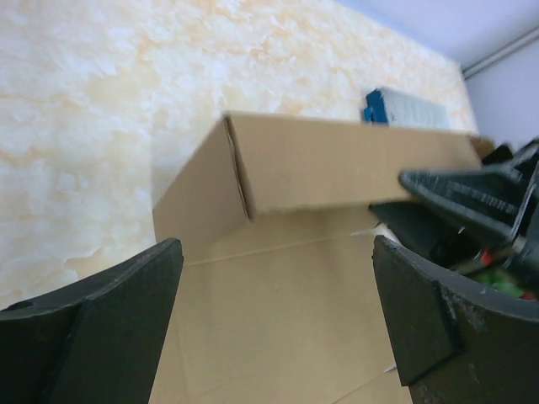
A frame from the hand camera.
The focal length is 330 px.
finger-to-box near [278, 319] gap (millimeters) = 238
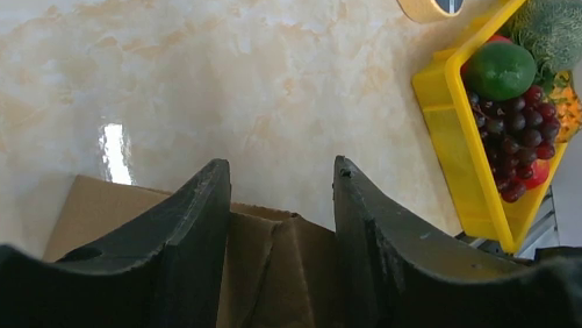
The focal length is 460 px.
finger-to-cardboard near [279, 319] gap (millimeters) = 46
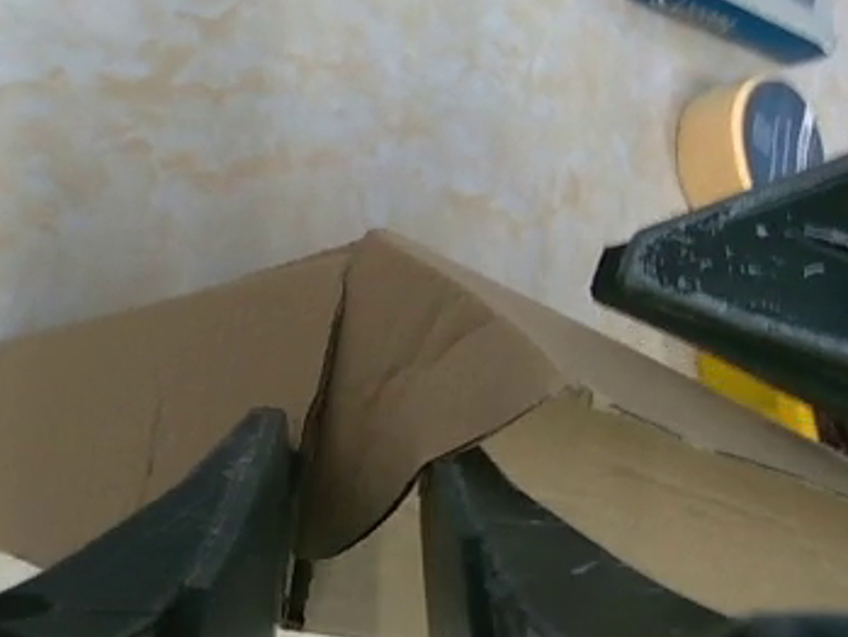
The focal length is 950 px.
finger-to-cardboard near [402, 361] gap (millimeters) = 15
